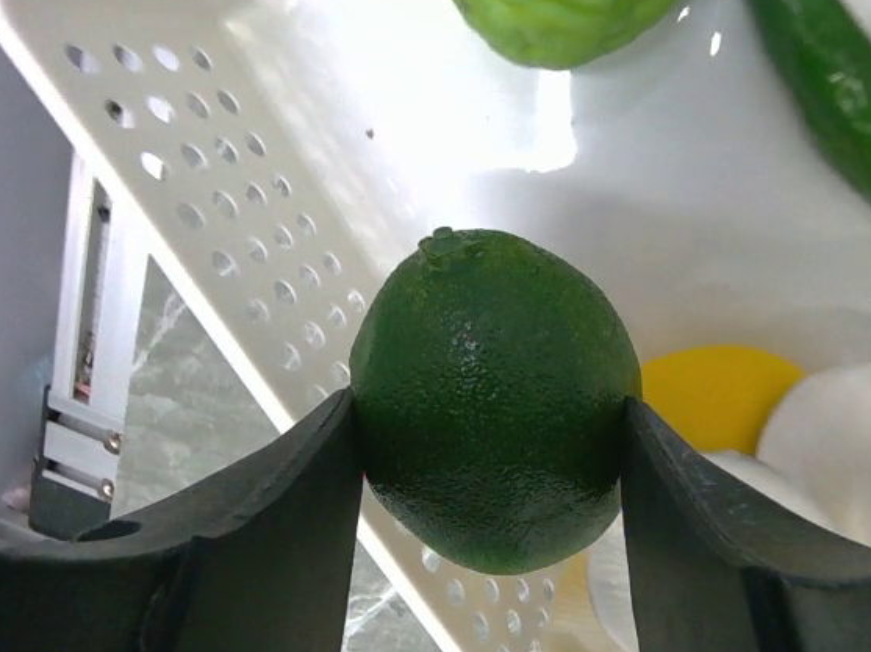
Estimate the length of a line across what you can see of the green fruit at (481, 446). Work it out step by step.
True span ≈ 6.7 cm
Edges: (460, 563), (520, 238)
Span in pixels = sqrt((520 - 460)^2 + (563 - 238)^2) = 330 px
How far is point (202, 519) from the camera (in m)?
0.079
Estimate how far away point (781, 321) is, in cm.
23.4
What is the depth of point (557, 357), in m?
0.125
